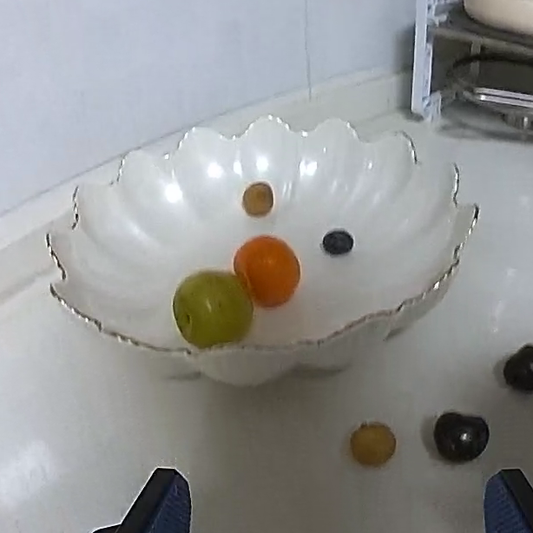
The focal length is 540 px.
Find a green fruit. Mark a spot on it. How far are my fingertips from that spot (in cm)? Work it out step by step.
Where the fingertips would meet: at (336, 477), depth ≈ 13.1 cm
Green fruit: at (214, 311), depth ≈ 29.9 cm
Ahead = object depth - fingertip depth = 29.9 - 13.1 = 16.8 cm
Right of the fingertips ≈ -6.9 cm
Down from the fingertips ≈ -5.0 cm
Distance = √(ahead² + right² + down²) = √(16.8² + (-6.9)² + (-5.0)²) = 18.8 cm
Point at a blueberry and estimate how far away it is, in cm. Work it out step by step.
Pixel: (461, 437)
Edge pixels: (433, 437), (489, 437)
Size in pixels = 489 - 433 = 56 px
True size ≈ 2.9 cm
Distance from the camera = focal length × true size / size in pixels = 540 × 2.9 / 56 = 28.0 cm
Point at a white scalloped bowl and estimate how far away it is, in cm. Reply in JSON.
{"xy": [171, 217], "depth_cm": 41.2}
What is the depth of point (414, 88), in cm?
56.0
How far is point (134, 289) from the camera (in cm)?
36.1
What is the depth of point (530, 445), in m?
0.280
